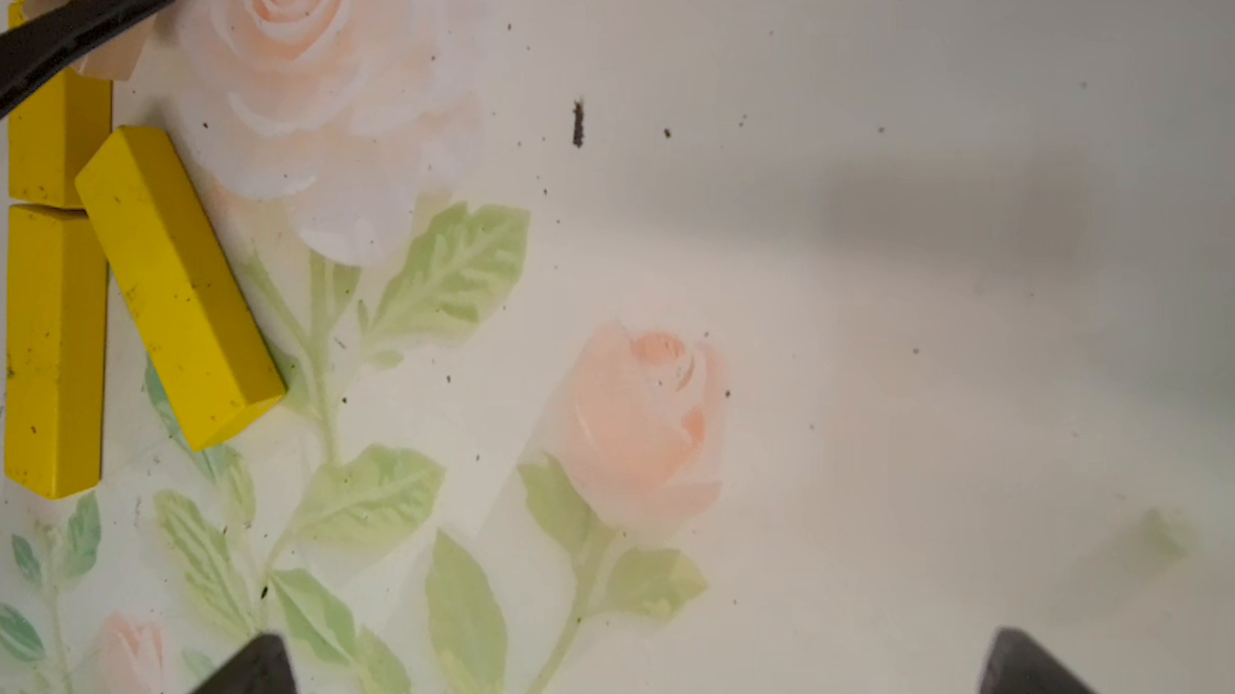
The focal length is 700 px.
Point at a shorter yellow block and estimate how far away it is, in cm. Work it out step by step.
Location: (204, 341)
Edges: (109, 137), (242, 428)
Span in the image = sqrt((242 - 109)**2 + (428 - 137)**2) = 320 px
Real span ~ 9.4 cm
Depth = focal length * real span / span in the image = 700 * 9.4 / 320 = 20.6 cm
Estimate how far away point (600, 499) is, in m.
0.18
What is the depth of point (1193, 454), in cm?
13.0
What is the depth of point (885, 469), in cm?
15.1
